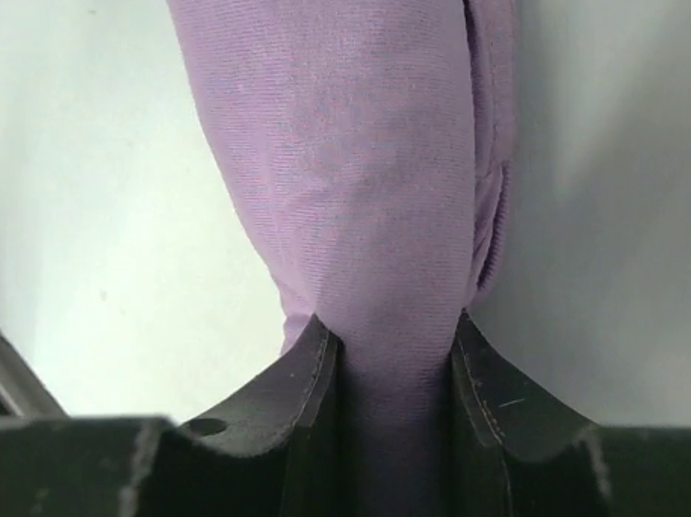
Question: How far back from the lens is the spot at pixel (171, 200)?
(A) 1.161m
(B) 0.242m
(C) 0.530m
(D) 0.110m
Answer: (B) 0.242m

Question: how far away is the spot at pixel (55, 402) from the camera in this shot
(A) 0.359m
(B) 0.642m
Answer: (A) 0.359m

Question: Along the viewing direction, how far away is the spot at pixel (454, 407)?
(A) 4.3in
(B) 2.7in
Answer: (A) 4.3in

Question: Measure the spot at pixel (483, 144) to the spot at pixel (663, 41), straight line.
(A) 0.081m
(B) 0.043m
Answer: (B) 0.043m

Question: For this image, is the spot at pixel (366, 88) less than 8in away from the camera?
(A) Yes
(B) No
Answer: (A) Yes

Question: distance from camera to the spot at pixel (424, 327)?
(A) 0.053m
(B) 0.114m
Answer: (B) 0.114m

